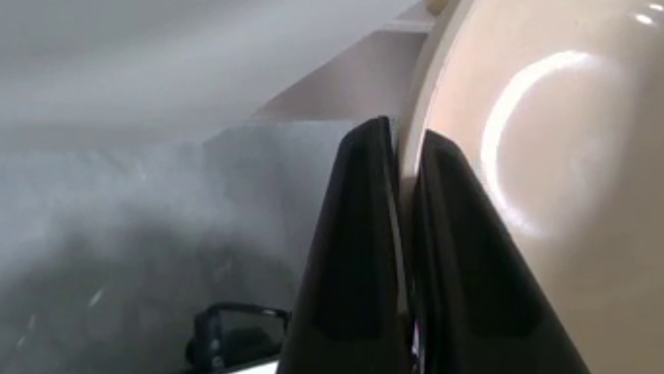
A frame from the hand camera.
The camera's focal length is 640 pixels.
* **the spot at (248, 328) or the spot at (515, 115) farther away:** spot at (248, 328)
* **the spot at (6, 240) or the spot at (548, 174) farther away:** spot at (6, 240)
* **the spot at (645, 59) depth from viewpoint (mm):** 161
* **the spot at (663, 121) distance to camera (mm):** 166
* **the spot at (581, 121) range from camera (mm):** 164
